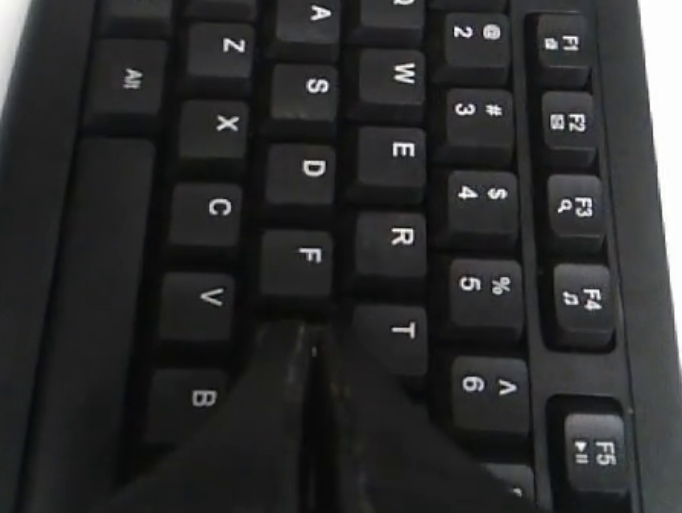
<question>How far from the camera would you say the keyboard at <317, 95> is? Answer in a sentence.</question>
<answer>Looking through the camera, the keyboard at <317, 95> is about 163 mm away.</answer>
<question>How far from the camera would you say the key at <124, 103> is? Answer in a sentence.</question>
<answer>Looking through the camera, the key at <124, 103> is about 162 mm away.</answer>
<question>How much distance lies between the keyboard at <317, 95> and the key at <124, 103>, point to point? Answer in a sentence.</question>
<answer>Measured point to point, the keyboard at <317, 95> and the key at <124, 103> are 42 mm apart.</answer>
